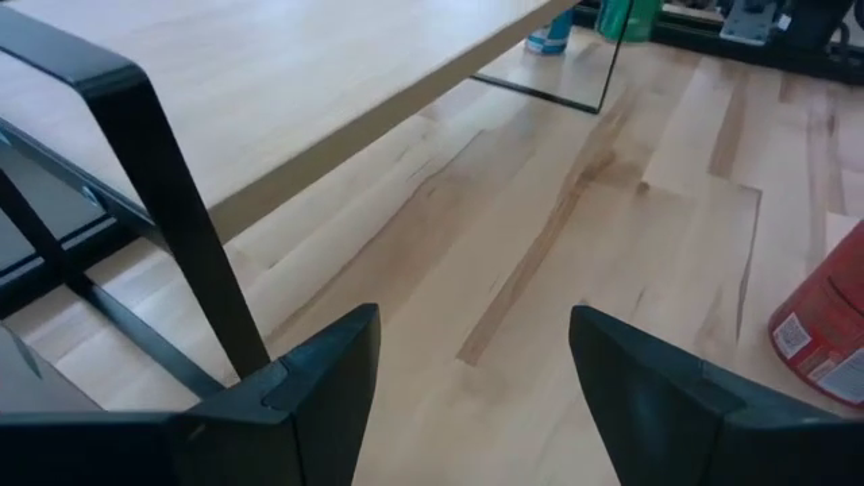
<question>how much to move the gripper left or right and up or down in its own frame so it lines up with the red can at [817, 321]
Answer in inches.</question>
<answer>right 7.0 in, then down 2.0 in</answer>
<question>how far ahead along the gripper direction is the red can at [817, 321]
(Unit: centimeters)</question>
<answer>9.2 cm</answer>
